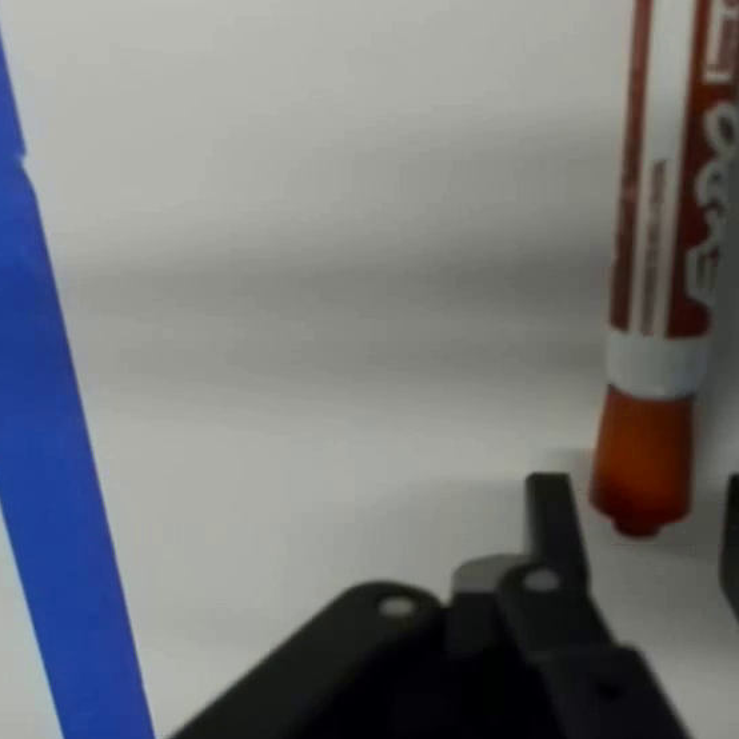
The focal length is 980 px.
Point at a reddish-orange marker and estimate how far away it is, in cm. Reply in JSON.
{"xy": [668, 214], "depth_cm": 14.7}
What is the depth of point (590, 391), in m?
0.182
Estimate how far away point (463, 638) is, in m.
0.123
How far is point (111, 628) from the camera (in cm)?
21.8
